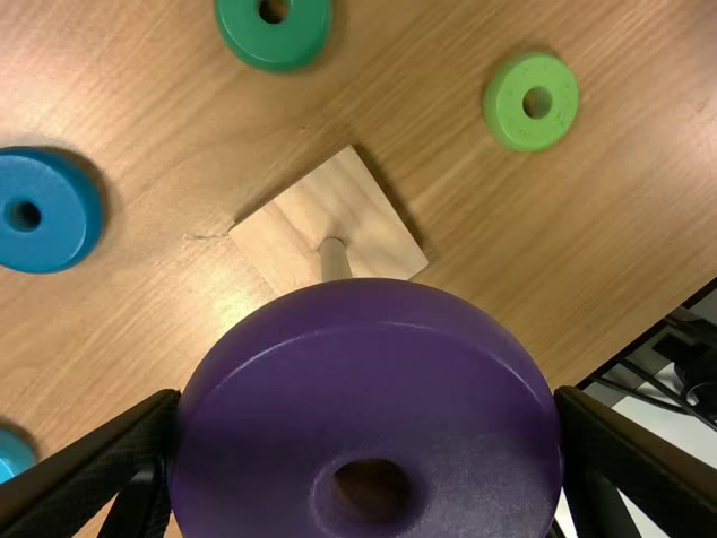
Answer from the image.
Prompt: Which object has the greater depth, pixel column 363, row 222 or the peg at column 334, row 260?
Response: pixel column 363, row 222

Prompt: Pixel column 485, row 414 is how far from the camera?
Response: approx. 7.4cm

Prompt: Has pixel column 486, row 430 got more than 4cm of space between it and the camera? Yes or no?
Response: yes

